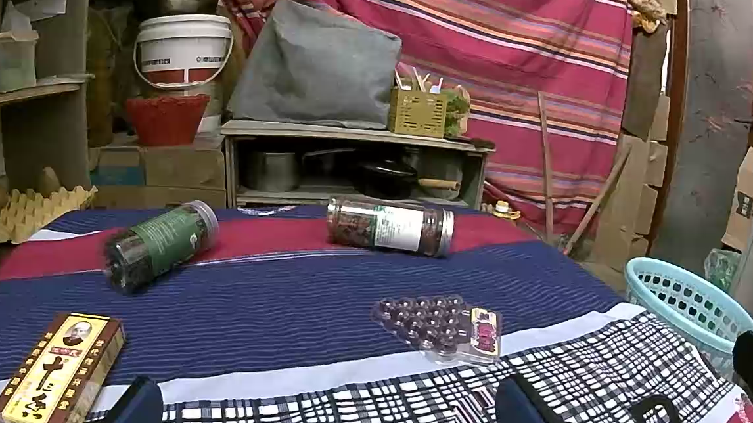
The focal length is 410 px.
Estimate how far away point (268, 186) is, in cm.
117.1
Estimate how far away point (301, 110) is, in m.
1.123
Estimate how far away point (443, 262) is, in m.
0.466
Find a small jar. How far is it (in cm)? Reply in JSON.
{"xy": [365, 224], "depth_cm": 47.2}
